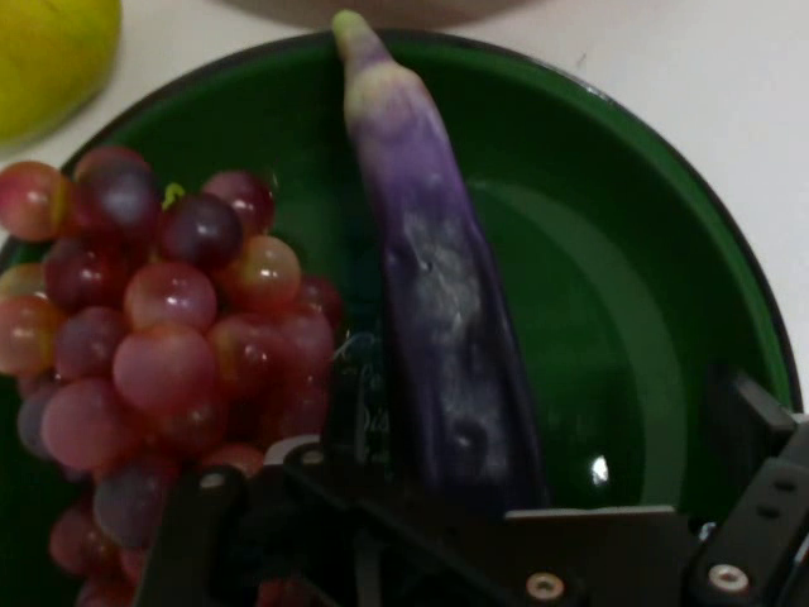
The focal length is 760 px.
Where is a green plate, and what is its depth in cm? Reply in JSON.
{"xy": [618, 252], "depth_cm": 23.4}
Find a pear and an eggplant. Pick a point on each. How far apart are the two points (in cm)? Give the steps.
Pear: pixel (44, 51), depth ≈ 21.4 cm
Eggplant: pixel (430, 278), depth ≈ 17.4 cm
Offset in the image plane ≈ 12.4 cm
Depth offset = 21.4 − 17.4 = 4.0 cm
Distance = √(offset in the image plane² + depth offset²) = √(12.4² + 4.0²) = 13.0 cm
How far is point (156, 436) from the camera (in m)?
0.168
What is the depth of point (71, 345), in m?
0.168
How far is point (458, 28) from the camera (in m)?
0.260
